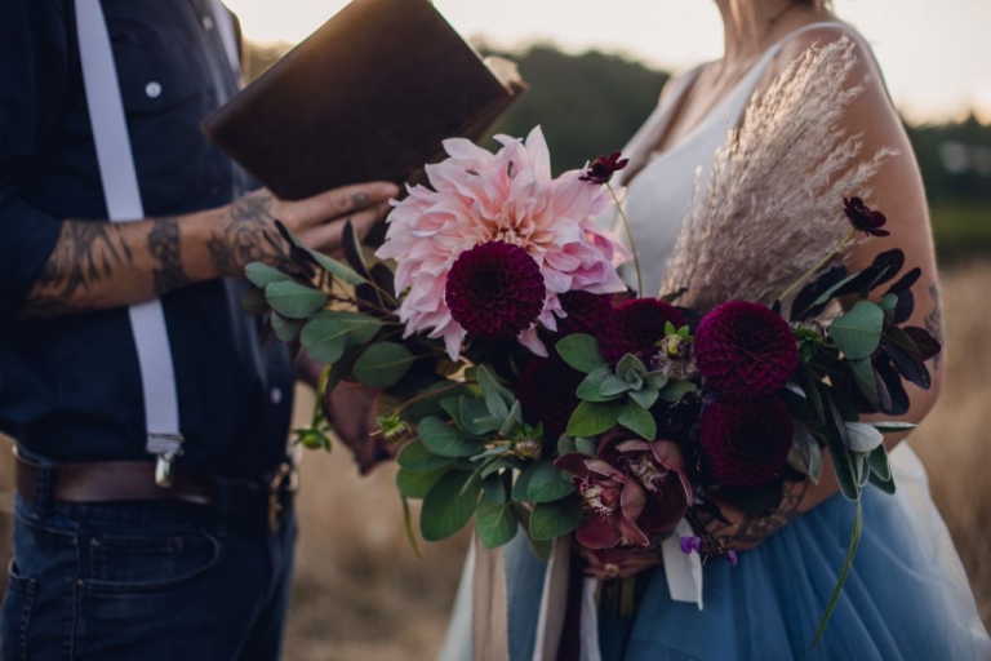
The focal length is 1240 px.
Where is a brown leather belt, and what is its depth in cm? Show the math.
Position in the image: (149, 489)
Edges: (17, 474), (290, 495)
Span in the image = sqrt((290 - 17)**2 + (495 - 474)**2) = 274 px
True span ~ 23.7 cm
Depth = focal length * true span / span in the image = 1240 * 23.7 / 274 = 107.3 cm
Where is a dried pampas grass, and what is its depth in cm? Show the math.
Position in the image: (774, 189)
Edges: (702, 310), (852, 44)
Span in the image = sqrt((852 - 702)**2 + (310 - 44)**2) = 305 px
True span ~ 22.7 cm
Depth = focal length * true span / span in the image = 1240 * 22.7 / 305 = 92.3 cm
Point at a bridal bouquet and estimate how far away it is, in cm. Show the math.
Position in the image: (613, 362)
Edges: (278, 336), (912, 305)
Span in the image = sqrt((912 - 278)**2 + (336 - 305)**2) = 635 px
True span ~ 46.4 cm
Depth = focal length * true span / span in the image = 1240 * 46.4 / 635 = 90.6 cm
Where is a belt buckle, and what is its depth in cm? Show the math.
Position in the image: (276, 493)
Edges: (270, 533), (288, 462)
Span in the image = sqrt((288 - 270)**2 + (533 - 462)**2) = 73 px
True span ~ 7.2 cm
Depth = focal length * true span / span in the image = 1240 * 7.2 / 73 = 122.3 cm
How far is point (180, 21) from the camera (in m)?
1.135
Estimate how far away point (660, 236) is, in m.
1.132
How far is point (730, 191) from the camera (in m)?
0.925
